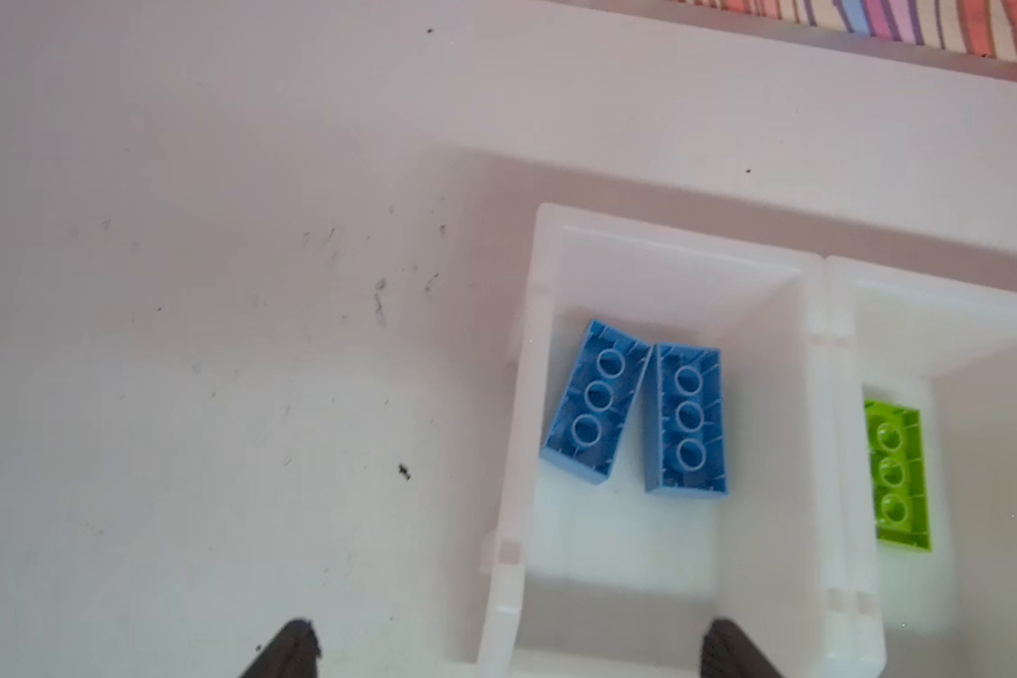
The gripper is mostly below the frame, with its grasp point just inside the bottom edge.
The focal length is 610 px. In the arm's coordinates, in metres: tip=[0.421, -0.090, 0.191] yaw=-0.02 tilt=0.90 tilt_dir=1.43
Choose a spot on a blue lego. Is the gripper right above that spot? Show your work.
Blue lego: pixel (603, 384)
Spot straight below the gripper: (441, 628)
Gap right in the picture: about 0.068 m
Gap up in the picture: about 0.093 m
Picture right, in the arm's axes = (cos(yaw), sin(yaw)) = (cos(-0.02), sin(-0.02)) = (1.000, -0.020)
Picture up, in the arm's axes = (-sin(yaw), cos(yaw)) = (0.020, 1.000)
Move = gap right * picture right + gap up * picture up = 0.068 * (1.000, -0.020) + 0.093 * (0.020, 1.000) = (0.070, 0.092) m
Goal = tip + move = (0.421, -0.090) + (0.070, 0.092) = (0.491, 0.002) m
Distance to move = sqrt(0.070^2 + 0.092^2) = 0.116 m
Lined up (within 0.02 m)? 0.116 >= 0.02, so no
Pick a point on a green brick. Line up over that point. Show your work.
Green brick: pixel (896, 440)
Spot straight below the gripper: (441, 628)
Gap right in the picture: about 0.219 m
Gap up in the picture: about 0.075 m
Picture right, in the arm's axes = (cos(yaw), sin(yaw)) = (cos(-0.02), sin(-0.02)) = (1.000, -0.020)
Picture up, in the arm's axes = (-sin(yaw), cos(yaw)) = (0.020, 1.000)
Move = gap right * picture right + gap up * picture up = 0.219 * (1.000, -0.020) + 0.075 * (0.020, 1.000) = (0.221, 0.071) m
Goal = tip + move = (0.421, -0.090) + (0.221, 0.071) = (0.642, -0.019) m
Distance to move = sqrt(0.221^2 + 0.071^2) = 0.232 m
Lined up before the move (within 0.02 m)? 0.232 >= 0.02, so no
